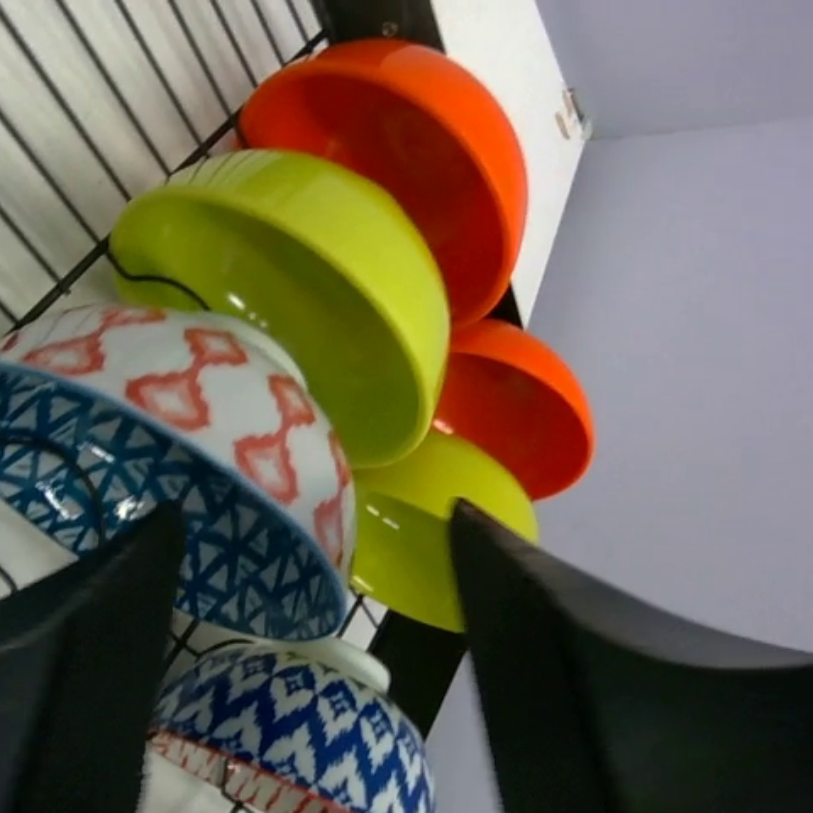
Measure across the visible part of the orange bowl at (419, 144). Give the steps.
Actual size ≈ 9.1 cm
Edge pixels: (303, 62), (518, 246)
Apparent size = √((518 - 303)² + (246 - 62)²) = 283 px
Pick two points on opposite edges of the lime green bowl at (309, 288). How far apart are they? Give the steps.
Actual size ≈ 9.3 cm
Edge pixels: (168, 180), (442, 381)
Apparent size = √((442 - 168)² + (381 - 180)²) = 340 px
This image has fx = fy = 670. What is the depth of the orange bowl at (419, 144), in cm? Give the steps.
Distance = focal length × actual size / apparent size = 670 × 9.1 / 283 = 21.5 cm
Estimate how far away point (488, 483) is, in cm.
24.9
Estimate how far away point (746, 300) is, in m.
0.472
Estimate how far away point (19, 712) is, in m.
0.069
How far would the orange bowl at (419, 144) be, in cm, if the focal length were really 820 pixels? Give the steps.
Distance = focal length × actual size / apparent size = 820 × 9.1 / 283 = 26.4 cm
